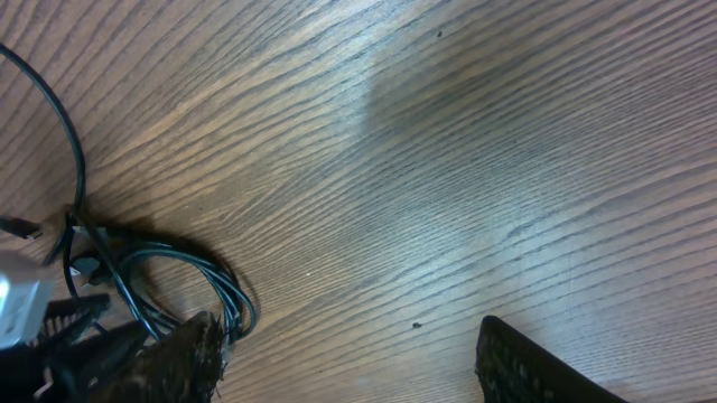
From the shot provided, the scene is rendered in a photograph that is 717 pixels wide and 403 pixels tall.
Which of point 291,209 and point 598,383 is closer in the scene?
point 291,209

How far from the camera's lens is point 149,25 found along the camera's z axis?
7.99 inches

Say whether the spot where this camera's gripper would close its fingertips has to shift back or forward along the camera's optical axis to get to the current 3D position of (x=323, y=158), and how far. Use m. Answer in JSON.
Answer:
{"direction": "forward", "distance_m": 0.129}

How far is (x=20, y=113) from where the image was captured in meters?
0.243

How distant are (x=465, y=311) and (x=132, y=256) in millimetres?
254

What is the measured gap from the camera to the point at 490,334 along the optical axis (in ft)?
0.282

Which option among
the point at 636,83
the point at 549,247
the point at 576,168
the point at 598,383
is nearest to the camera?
the point at 636,83

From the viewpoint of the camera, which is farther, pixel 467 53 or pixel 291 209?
pixel 291 209

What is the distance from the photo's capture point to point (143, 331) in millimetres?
277

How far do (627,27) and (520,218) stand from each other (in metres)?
0.110

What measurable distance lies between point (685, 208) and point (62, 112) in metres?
0.385

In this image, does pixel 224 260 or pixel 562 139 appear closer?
pixel 562 139

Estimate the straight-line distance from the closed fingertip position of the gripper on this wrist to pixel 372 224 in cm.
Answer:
14.6

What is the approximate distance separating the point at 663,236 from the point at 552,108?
0.351ft

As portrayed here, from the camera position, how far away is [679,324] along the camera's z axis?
23.7 centimetres

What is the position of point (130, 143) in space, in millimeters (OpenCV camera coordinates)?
(-150, -37, 240)

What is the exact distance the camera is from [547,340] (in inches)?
10.28

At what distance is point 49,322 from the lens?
0.260 meters

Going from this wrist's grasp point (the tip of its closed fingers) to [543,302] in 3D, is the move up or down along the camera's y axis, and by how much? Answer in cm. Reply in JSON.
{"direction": "down", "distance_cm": 3.5}

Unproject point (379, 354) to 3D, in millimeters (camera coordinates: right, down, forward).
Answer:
(19, 126, 295)

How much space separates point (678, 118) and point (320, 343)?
0.276m

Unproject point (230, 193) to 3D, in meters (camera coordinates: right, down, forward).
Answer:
(-0.085, -0.005, 0.246)

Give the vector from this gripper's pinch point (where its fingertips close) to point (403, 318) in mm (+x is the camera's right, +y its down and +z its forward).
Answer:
(37, 54, 178)

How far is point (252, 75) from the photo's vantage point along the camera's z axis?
0.678 ft

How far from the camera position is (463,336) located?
272 mm

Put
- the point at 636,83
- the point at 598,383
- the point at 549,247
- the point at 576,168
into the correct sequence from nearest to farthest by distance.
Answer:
the point at 636,83, the point at 576,168, the point at 549,247, the point at 598,383

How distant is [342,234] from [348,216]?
0.015m
